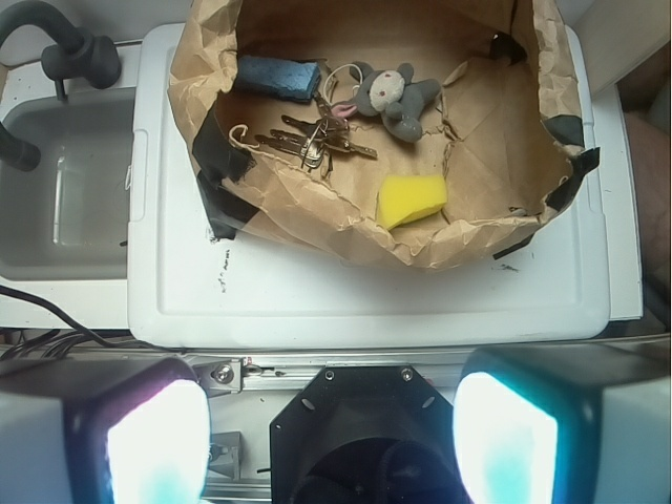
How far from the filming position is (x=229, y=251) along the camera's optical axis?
294 millimetres

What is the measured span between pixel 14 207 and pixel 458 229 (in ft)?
1.355

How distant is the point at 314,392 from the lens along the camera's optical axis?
0.263 meters

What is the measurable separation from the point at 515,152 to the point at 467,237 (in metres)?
0.169

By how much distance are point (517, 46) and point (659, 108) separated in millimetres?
329

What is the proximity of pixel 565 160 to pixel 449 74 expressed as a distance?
0.527 feet

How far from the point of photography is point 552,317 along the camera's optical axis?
0.283 meters

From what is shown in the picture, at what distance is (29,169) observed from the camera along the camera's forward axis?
332 mm

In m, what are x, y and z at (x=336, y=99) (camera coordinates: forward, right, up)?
(0.301, 0.015, 0.138)

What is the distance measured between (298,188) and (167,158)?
190 millimetres

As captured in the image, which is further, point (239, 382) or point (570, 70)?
point (239, 382)

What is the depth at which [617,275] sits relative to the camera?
288 mm

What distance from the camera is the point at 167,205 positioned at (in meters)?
0.299

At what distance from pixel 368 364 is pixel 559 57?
24.5 centimetres

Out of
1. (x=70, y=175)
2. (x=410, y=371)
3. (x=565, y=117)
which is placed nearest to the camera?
(x=565, y=117)

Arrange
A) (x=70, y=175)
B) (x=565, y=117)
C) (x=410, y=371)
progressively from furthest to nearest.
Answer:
(x=70, y=175), (x=410, y=371), (x=565, y=117)

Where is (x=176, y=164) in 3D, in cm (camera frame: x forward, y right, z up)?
(30.1, -12.6, 8.2)

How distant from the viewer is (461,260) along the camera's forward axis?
177 millimetres

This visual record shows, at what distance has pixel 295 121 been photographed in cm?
29.3

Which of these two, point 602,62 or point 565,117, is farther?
point 602,62

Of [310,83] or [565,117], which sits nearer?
[565,117]

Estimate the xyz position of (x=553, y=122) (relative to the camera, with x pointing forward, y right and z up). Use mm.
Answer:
(186, 132, 76)

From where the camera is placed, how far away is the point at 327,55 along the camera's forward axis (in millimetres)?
301
